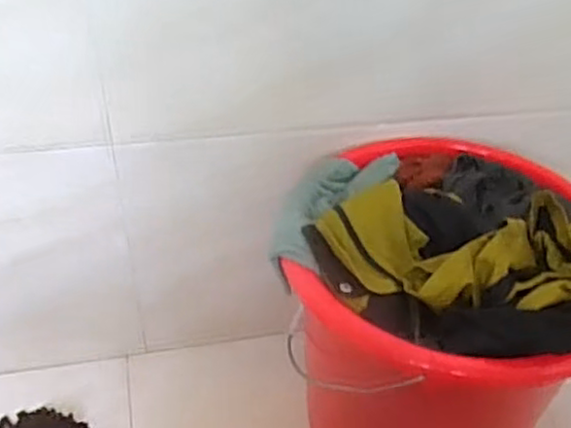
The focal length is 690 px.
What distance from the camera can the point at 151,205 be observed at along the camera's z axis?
3.000 ft

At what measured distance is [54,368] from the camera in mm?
1044

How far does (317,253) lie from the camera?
709mm

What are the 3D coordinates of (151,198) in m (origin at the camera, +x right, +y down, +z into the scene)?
(-0.174, -0.018, 0.907)

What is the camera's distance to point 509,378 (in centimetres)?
63.7

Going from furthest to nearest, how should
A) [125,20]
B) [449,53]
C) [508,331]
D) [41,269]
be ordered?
[41,269] > [449,53] > [125,20] > [508,331]

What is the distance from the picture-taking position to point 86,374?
3.402 feet

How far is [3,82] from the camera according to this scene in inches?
30.69

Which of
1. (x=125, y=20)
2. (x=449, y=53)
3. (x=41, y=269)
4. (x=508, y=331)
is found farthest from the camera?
(x=41, y=269)

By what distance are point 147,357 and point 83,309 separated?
0.415ft

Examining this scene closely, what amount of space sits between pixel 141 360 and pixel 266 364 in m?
0.192

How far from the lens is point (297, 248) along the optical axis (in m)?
0.718

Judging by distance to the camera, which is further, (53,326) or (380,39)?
(53,326)

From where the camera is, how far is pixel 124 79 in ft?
2.584

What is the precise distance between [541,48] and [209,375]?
65.9 centimetres

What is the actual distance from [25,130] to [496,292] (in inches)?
22.04

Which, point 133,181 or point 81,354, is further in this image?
point 81,354

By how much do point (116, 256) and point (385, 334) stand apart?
452mm

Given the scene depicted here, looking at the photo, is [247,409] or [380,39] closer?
[380,39]

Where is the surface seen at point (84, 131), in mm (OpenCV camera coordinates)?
(-233, -94, 828)

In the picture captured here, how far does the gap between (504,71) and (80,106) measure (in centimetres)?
52.7

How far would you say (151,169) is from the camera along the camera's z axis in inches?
34.67

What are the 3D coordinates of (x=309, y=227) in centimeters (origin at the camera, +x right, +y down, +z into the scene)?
(2.6, 1.5, 73.1)
